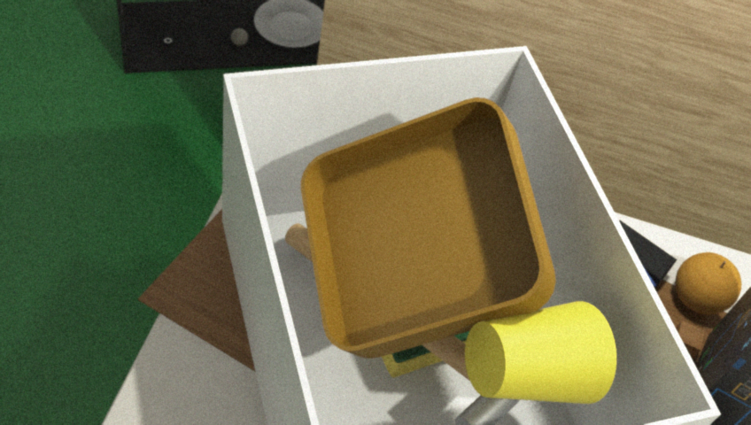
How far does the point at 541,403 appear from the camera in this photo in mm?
902

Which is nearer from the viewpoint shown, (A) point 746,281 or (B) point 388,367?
(B) point 388,367

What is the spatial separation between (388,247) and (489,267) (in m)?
0.099

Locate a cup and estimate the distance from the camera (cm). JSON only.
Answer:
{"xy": [543, 355], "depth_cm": 72.3}

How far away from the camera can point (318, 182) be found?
0.861 metres

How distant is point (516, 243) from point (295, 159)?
10.53 inches

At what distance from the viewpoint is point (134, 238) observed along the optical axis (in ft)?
5.833

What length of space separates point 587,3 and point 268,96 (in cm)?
53.7

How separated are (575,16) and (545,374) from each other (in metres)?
0.636

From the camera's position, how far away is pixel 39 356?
5.251ft

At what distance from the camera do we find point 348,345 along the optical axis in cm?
80.1

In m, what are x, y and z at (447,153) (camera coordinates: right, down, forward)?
(0.066, -0.054, 0.830)

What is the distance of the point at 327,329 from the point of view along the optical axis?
0.782 metres

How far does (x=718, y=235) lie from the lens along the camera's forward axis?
56.78 inches

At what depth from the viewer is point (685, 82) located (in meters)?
1.238

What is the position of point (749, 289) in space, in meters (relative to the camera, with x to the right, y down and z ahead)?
(0.373, 0.077, 0.900)

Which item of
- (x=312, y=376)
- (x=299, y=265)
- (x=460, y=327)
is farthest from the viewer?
(x=299, y=265)

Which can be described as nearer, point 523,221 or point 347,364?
point 523,221
